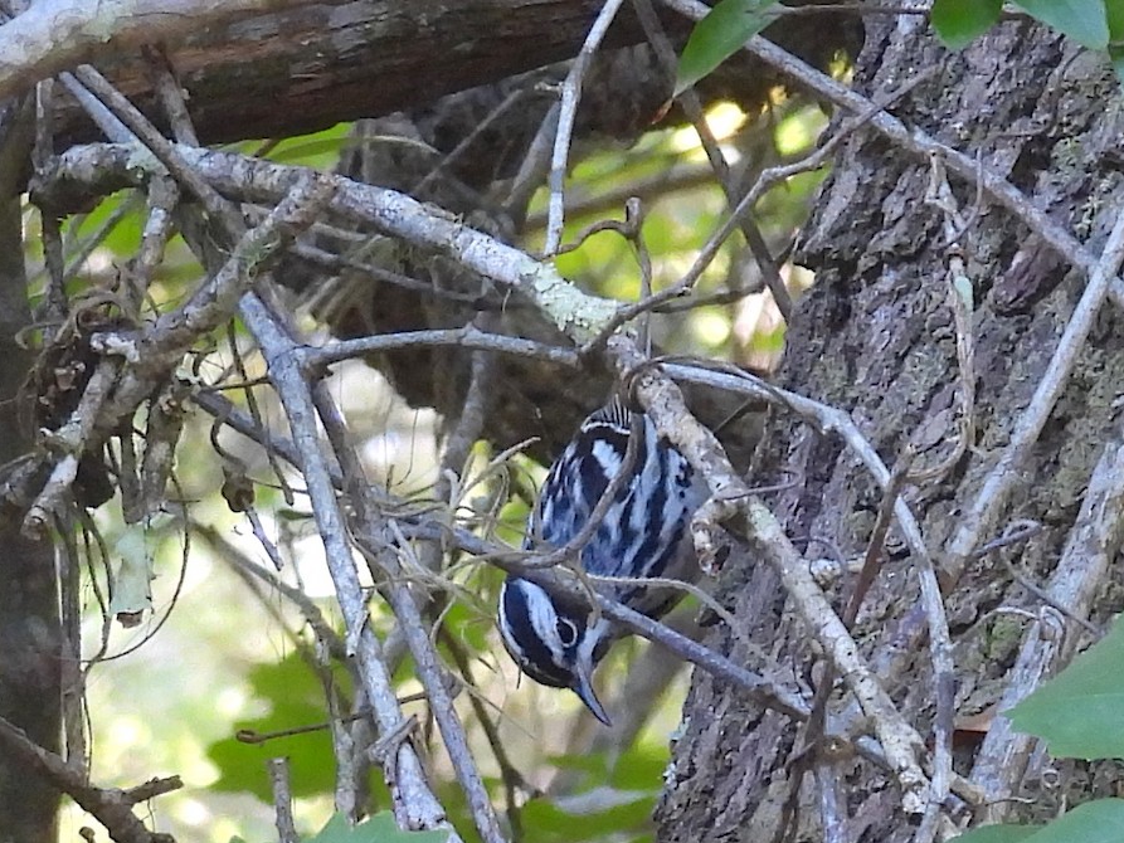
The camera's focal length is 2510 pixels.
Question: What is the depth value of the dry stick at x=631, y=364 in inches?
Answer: 30.6

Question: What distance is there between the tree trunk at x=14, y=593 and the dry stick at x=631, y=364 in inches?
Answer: 15.7

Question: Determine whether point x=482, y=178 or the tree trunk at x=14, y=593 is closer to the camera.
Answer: tree trunk at x=14, y=593

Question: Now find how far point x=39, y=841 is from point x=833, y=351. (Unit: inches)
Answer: 15.3

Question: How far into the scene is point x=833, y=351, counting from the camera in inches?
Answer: 40.3

